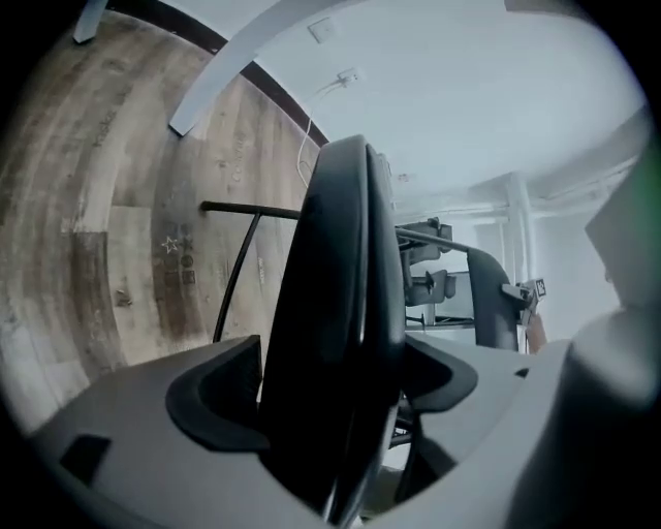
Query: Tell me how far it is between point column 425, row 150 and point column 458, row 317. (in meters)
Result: About 2.557 meters, straight-line.
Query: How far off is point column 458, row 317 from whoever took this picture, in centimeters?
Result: It's 209.6 centimeters away.
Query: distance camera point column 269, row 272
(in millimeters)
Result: Close to 520 millimeters.
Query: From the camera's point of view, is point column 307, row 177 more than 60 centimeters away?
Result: yep
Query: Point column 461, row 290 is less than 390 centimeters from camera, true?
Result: yep
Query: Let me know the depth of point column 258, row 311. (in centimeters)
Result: I'd estimate 46.0 centimeters.
